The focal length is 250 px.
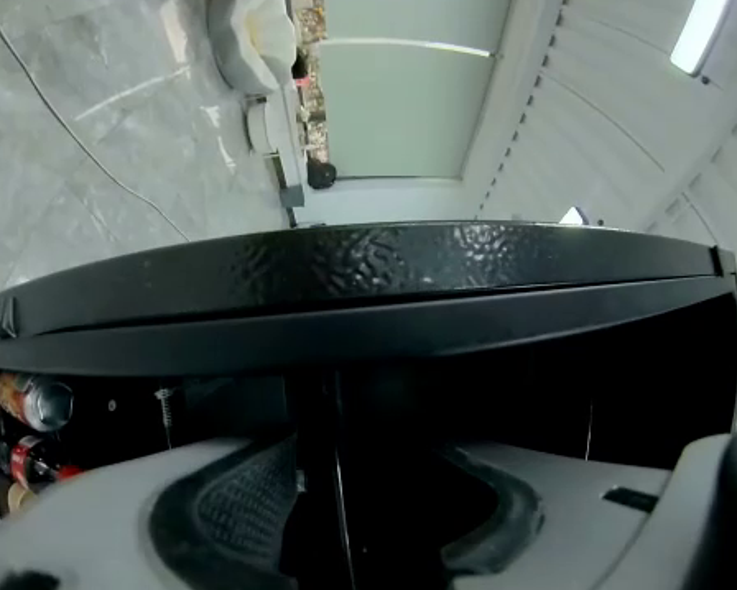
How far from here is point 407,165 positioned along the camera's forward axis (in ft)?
10.690

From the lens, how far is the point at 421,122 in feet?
8.903

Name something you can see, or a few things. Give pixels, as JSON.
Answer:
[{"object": "shelf", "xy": [339, 544]}]

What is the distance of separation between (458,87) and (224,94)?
2.466 meters

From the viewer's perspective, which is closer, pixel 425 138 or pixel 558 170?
pixel 558 170

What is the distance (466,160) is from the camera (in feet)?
10.455

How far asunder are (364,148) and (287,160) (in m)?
1.009

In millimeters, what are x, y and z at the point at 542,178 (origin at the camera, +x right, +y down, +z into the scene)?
(1885, -1269, 2302)

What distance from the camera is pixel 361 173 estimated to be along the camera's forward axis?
331.4 cm

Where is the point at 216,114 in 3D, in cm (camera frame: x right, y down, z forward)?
(-92.9, -115.8, 120.9)

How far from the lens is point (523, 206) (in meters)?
2.668

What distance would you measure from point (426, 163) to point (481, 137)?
0.803m

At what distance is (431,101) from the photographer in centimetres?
247.8

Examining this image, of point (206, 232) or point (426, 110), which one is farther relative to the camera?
point (426, 110)

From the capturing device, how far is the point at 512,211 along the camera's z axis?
2.890 metres

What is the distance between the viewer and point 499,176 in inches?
119.57

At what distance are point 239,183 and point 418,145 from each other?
240.3cm

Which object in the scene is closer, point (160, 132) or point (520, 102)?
point (160, 132)
